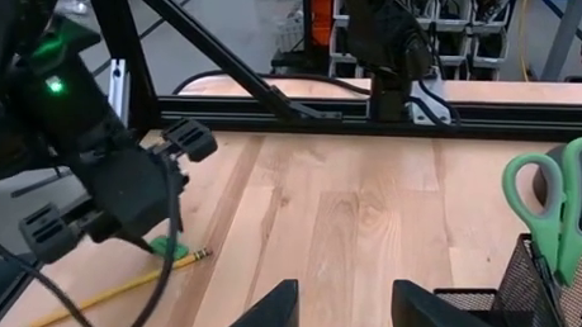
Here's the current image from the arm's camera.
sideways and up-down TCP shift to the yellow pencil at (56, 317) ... Left 24.1 centimetres; down 15.7 centimetres
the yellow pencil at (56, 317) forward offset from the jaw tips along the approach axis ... 22.5 centimetres
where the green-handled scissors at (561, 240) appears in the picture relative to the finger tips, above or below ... Above
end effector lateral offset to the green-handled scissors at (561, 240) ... Right 16.5 centimetres
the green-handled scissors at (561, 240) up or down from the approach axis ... Down
